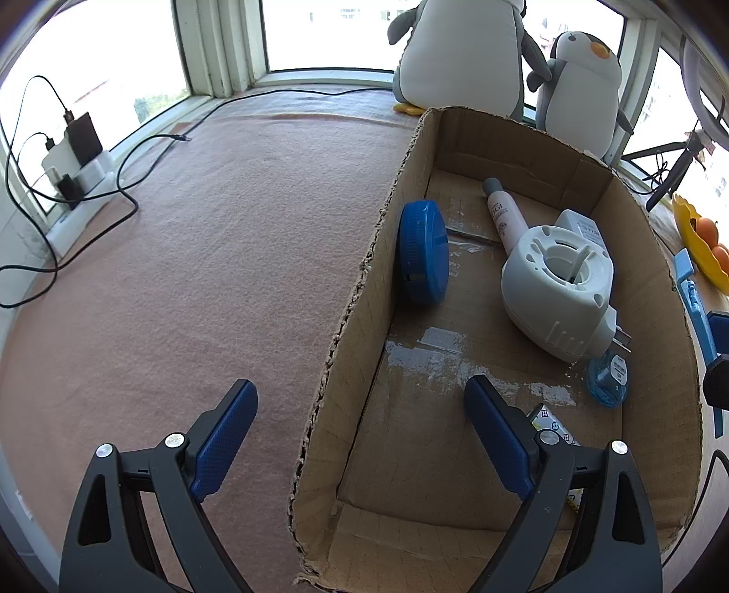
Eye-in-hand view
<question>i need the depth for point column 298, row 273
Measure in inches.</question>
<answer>About 6.3in.</answer>
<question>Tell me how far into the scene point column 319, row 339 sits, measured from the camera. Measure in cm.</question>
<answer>Point column 319, row 339 sits about 13.8cm away.</answer>
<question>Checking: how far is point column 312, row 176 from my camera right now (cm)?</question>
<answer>21.4cm or so.</answer>
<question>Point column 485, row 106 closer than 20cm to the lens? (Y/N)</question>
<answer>N</answer>
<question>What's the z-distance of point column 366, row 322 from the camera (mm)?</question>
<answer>Roughly 89mm.</answer>
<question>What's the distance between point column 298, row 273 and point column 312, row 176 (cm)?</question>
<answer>Roughly 10.3cm in a straight line.</answer>
